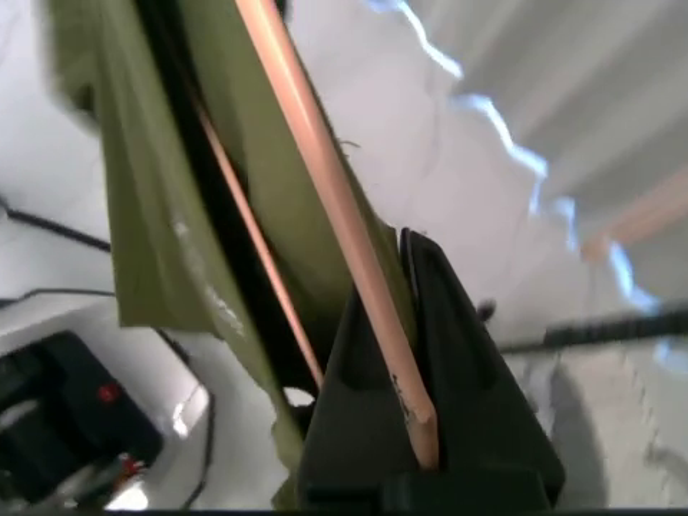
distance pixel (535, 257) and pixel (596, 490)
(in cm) Around 65.4 cm
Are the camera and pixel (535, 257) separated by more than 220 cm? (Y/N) N
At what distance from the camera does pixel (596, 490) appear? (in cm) Around 86.3 cm
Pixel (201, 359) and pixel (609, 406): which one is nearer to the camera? Pixel (609, 406)
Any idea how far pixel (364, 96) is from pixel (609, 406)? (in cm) Around 99.8 cm
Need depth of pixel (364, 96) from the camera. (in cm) Around 133.8 cm
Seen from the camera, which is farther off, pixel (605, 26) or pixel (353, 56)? Pixel (353, 56)
